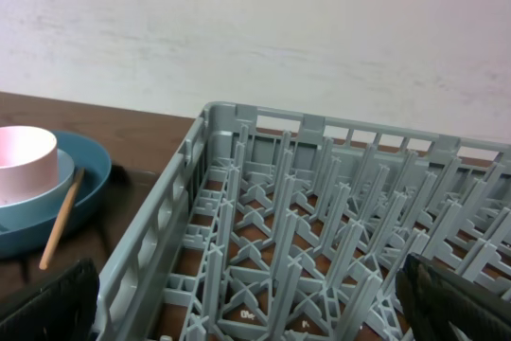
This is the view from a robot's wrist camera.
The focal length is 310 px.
Operator: Suppose you stand behind the camera facing the same way. Which shoulder, right or left, is the pink-white cup farther from?
(a) left
(b) right
Robot: b
Operator: Suppose the picture is rotated 180 degrees. Which side of the gripper would the pink-white cup then be on, right or left?
(a) right
(b) left
Robot: a
